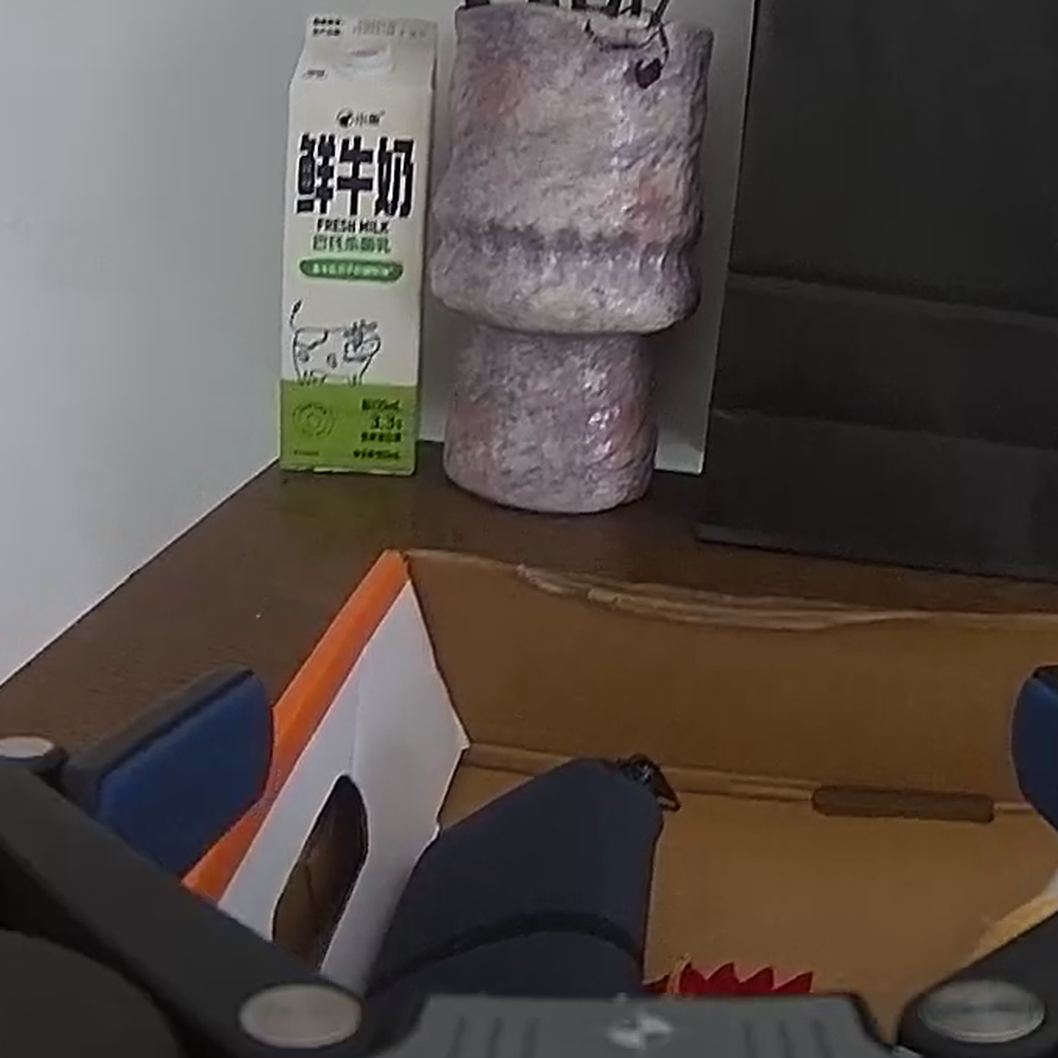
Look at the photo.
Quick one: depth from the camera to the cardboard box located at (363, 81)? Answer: 545 mm.
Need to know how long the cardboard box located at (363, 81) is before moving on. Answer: 230 mm.
